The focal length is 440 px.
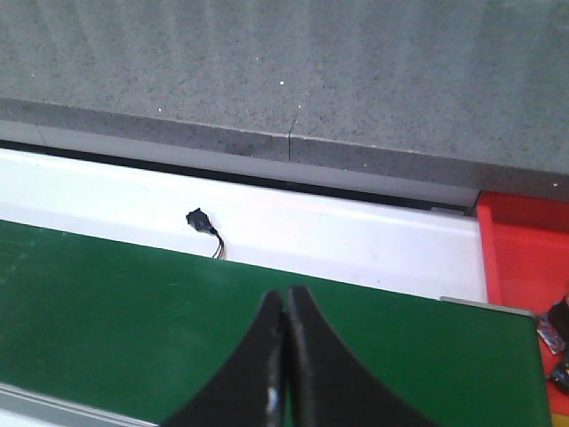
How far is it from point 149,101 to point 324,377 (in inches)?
20.75

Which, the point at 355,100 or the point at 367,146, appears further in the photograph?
the point at 355,100

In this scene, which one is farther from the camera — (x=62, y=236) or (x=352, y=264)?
(x=352, y=264)

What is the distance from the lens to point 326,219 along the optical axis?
1.745 feet

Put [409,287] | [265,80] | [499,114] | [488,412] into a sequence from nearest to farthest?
[488,412] → [409,287] → [499,114] → [265,80]

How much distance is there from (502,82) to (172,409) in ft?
1.758

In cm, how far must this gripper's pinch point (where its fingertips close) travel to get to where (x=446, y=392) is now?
25.6

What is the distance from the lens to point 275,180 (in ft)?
1.872

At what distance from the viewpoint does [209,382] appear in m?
0.072

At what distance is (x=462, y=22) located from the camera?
692 millimetres

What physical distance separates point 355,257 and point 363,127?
148mm

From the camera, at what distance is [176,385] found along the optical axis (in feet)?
1.068

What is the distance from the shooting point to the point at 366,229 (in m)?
0.518

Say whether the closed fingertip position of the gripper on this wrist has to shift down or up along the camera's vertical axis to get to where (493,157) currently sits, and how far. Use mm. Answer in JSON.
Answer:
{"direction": "up", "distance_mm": 79}

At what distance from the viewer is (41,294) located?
0.384 metres

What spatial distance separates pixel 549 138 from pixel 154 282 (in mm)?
440

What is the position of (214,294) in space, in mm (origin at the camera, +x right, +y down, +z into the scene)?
(-58, 78, 379)

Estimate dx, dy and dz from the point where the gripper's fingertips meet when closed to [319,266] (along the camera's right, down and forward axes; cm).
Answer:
(3.9, 3.8, 36.6)

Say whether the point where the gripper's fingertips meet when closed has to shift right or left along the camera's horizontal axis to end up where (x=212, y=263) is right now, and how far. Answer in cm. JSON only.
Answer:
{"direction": "left", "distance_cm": 6.7}

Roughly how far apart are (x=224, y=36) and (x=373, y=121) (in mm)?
294

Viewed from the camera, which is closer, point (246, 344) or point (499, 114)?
point (246, 344)

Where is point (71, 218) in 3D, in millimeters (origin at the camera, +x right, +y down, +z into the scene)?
(-259, 19, 543)

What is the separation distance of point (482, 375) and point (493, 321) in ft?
0.162

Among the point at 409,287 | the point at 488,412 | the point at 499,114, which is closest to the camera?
the point at 488,412

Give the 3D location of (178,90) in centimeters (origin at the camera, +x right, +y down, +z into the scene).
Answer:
(-13.3, -14.5, 56.3)

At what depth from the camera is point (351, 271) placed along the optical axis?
477 mm

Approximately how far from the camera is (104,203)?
0.560 m
